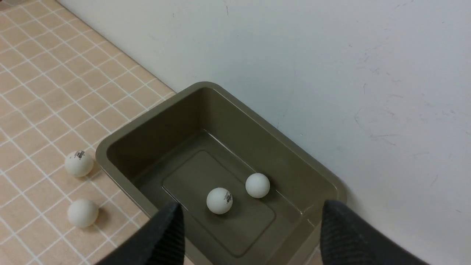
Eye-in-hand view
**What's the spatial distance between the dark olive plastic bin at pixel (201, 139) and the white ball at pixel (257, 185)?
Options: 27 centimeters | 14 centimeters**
14 centimeters

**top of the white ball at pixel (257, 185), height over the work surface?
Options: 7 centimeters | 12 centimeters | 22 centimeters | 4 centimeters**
4 centimeters

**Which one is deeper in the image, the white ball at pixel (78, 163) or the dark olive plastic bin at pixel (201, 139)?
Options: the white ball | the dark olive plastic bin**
the dark olive plastic bin

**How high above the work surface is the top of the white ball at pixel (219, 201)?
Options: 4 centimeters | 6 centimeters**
4 centimeters

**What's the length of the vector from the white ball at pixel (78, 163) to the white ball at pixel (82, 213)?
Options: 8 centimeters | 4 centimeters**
8 centimeters

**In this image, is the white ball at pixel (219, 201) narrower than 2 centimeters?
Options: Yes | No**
No

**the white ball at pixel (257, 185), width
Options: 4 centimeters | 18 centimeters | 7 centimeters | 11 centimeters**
4 centimeters

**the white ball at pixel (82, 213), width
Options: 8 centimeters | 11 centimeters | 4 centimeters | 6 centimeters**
4 centimeters

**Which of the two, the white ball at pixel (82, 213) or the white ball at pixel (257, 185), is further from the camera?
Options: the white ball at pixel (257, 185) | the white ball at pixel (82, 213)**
the white ball at pixel (257, 185)

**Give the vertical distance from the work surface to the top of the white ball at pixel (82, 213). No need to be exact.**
4 centimeters

